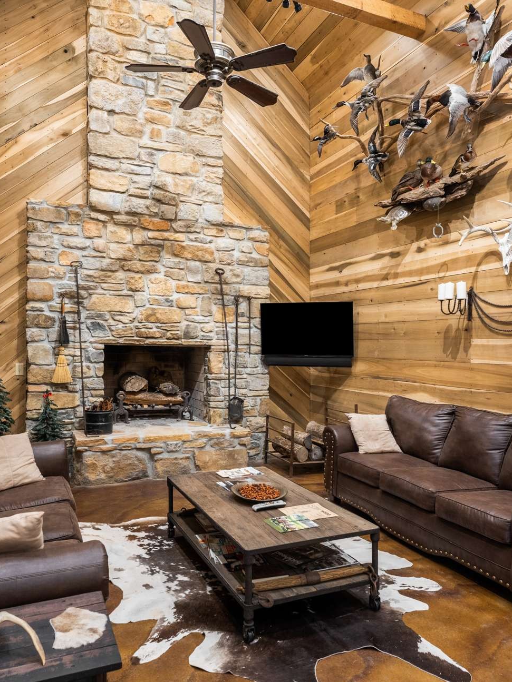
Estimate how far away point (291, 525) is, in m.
2.54
